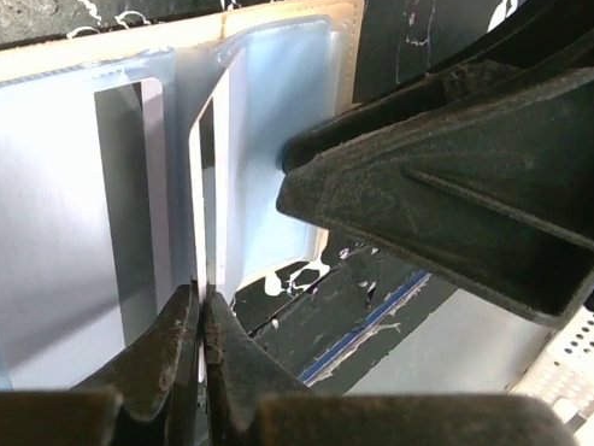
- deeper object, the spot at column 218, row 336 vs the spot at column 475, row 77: spot at column 475, row 77
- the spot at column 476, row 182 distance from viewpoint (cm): 14.3
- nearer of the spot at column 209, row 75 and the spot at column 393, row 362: spot at column 209, row 75
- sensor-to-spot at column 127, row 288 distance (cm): 16.2
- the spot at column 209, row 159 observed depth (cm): 15.5
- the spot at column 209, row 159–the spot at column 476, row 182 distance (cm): 7.3
